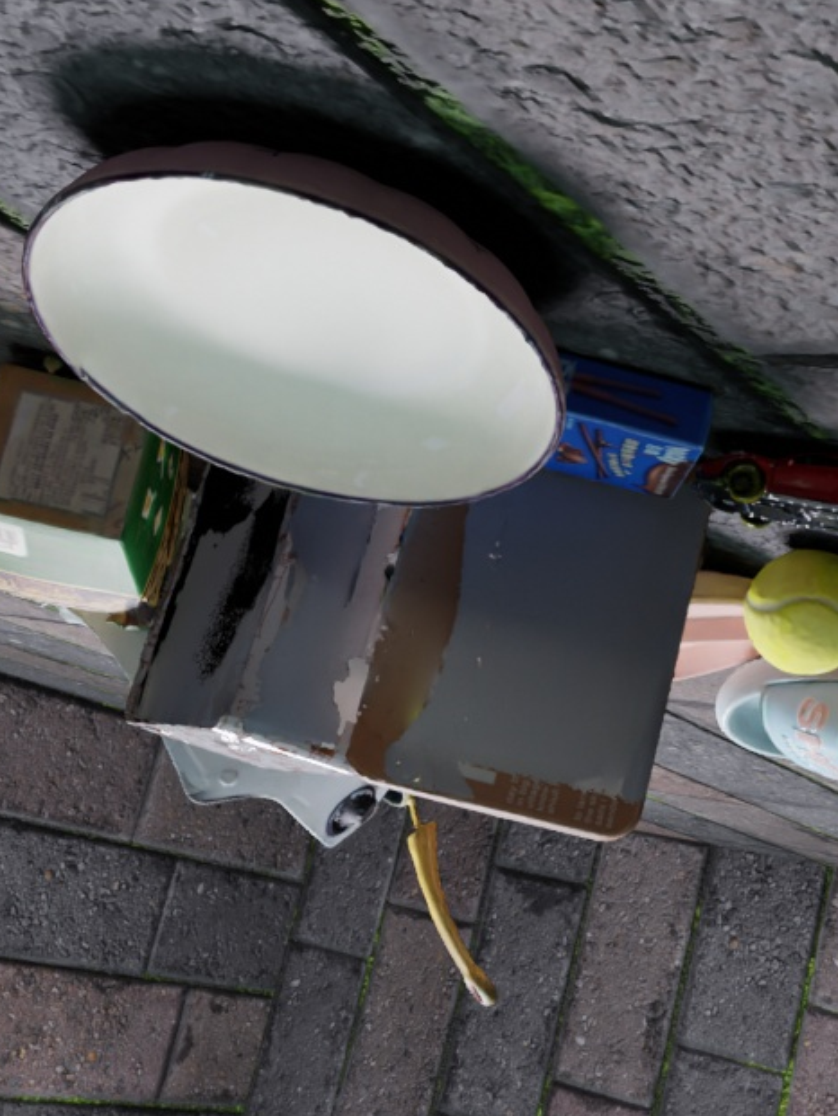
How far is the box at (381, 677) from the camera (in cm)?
75.4
